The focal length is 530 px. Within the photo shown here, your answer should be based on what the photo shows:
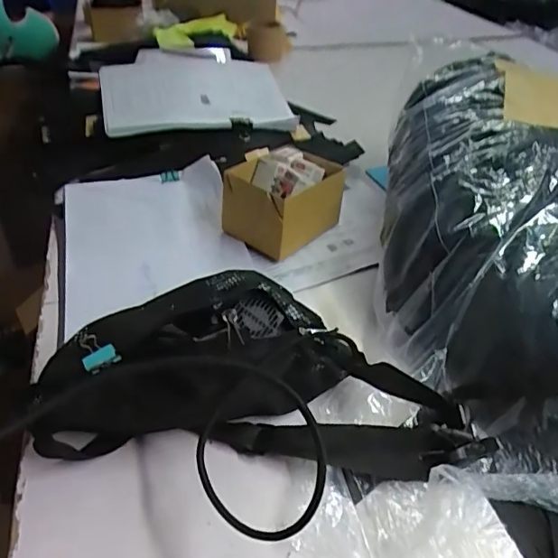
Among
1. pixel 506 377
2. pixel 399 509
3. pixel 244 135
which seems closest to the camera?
pixel 399 509

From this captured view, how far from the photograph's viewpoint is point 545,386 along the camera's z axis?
1.426 ft

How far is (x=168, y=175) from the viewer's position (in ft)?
2.519

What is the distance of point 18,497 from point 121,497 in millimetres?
78

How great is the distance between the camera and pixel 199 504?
411 millimetres

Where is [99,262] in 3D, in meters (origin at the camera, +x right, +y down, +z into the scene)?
(-0.256, -0.024, 0.763)

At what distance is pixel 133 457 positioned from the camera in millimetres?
445

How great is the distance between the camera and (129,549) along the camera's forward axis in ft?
1.282

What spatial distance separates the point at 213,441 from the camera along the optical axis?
454 mm

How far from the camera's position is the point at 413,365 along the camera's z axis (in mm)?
468

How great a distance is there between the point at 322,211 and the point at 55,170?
40.0 centimetres

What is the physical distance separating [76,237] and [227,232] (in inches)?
8.36

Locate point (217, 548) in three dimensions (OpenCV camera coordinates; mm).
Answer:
(-45, 196, 389)

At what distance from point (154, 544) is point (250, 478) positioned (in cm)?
9.0

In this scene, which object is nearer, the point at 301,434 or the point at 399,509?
the point at 399,509

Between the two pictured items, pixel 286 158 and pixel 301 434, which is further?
pixel 286 158

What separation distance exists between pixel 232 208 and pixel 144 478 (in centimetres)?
34.4

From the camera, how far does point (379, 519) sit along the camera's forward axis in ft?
1.319

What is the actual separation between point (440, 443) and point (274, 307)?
17.9cm

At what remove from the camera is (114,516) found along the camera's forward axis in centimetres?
40.9

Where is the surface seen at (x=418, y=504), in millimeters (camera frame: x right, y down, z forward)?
(107, 172, 408)

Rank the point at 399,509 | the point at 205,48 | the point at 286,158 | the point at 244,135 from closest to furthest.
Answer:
1. the point at 399,509
2. the point at 286,158
3. the point at 244,135
4. the point at 205,48

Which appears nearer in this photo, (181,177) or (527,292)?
(527,292)
